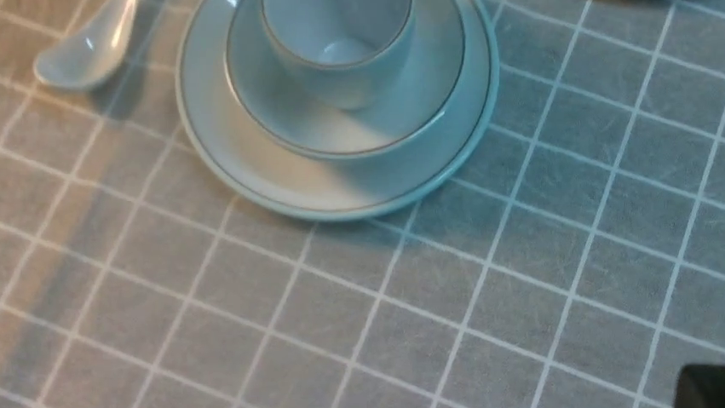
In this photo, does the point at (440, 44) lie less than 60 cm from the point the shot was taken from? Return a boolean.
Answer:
true
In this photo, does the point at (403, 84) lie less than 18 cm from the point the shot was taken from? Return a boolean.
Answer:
false
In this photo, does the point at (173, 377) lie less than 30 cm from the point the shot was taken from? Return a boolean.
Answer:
false
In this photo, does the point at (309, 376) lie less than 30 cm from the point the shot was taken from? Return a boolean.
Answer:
false
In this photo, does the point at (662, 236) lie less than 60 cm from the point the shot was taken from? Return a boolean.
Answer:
true
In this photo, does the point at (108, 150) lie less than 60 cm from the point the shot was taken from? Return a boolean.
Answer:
true
